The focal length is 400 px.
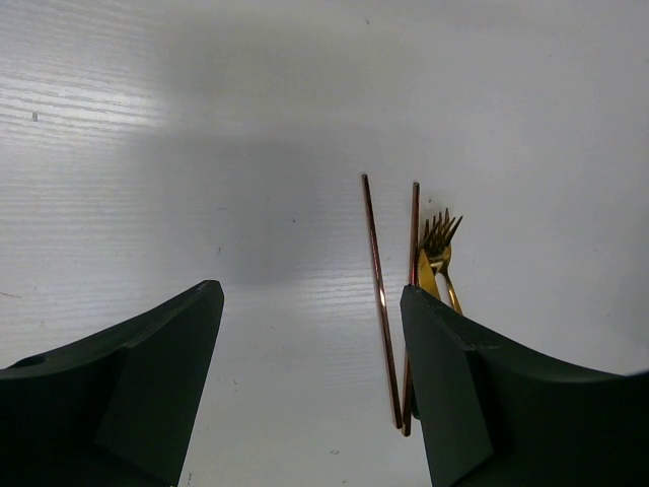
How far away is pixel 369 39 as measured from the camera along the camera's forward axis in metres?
0.235

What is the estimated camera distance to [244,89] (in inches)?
8.77

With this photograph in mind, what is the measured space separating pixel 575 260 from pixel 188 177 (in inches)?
13.22

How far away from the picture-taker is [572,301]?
0.375 meters

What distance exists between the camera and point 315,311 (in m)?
0.286

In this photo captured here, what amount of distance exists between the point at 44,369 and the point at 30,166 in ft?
0.592

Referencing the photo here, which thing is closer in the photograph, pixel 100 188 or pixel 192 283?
pixel 100 188

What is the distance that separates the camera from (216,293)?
5.87 inches

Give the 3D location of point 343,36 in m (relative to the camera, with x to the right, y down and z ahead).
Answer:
(0.011, -0.123, 0.230)

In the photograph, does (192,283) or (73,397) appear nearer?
(73,397)

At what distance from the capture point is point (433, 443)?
107mm

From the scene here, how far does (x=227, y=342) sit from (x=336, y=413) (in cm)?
11.7

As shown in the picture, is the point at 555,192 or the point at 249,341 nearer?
the point at 249,341

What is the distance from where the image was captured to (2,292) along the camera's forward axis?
0.217 meters

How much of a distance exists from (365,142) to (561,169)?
17.4 centimetres

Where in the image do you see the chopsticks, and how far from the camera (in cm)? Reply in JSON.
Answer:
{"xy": [376, 274], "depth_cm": 29.2}

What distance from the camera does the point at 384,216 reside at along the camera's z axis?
0.278m

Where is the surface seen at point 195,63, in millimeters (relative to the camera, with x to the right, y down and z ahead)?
(-69, -98, 210)
